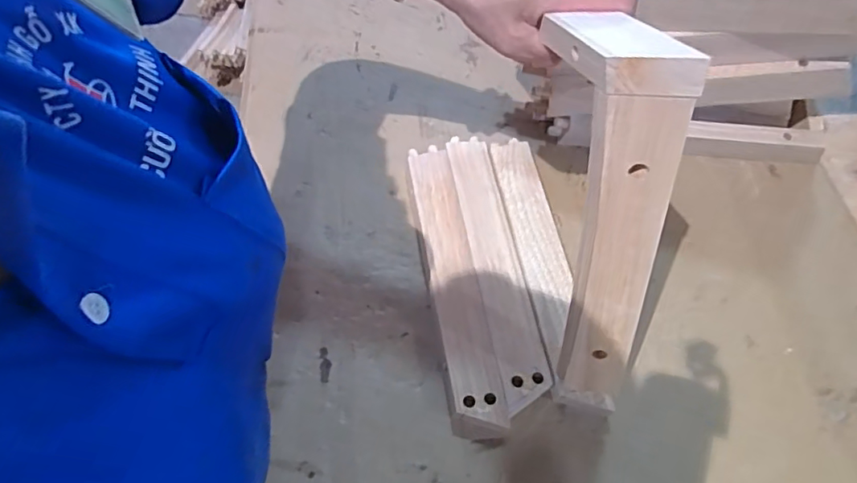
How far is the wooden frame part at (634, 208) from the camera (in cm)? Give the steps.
Edge pixels: (594, 12), (612, 409)
Real size: about 28.5 cm
Size in pixels = sqrt((612 - 594)^2 + (409 - 12)^2) = 397 px
Focal length: about 530 px
Depth = focal length * real size / size in pixels = 530 * 28.5 / 397 = 38.0 cm
